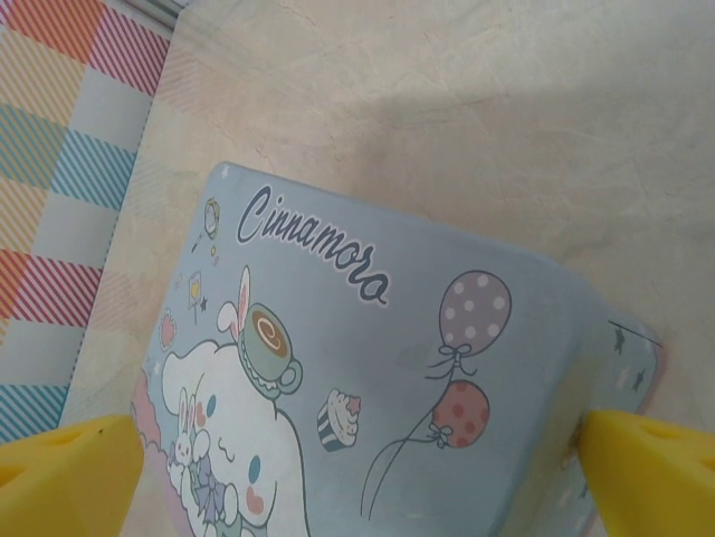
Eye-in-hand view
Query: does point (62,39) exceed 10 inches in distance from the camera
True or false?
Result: true
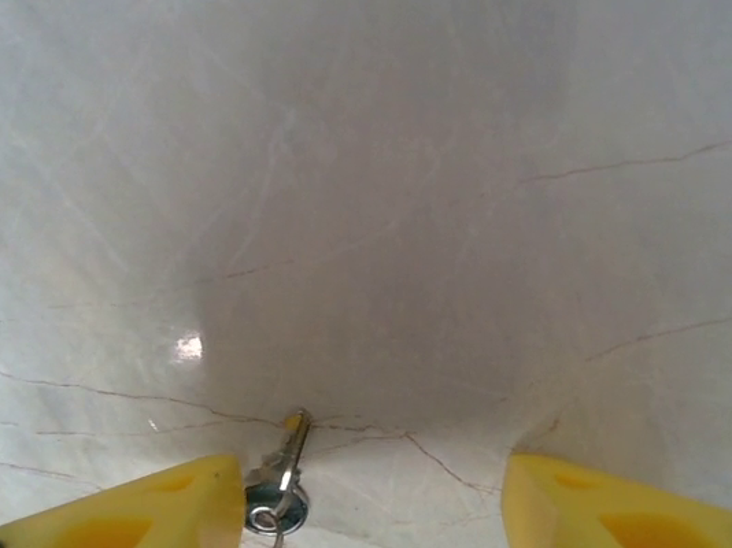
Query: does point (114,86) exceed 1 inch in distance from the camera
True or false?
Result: true
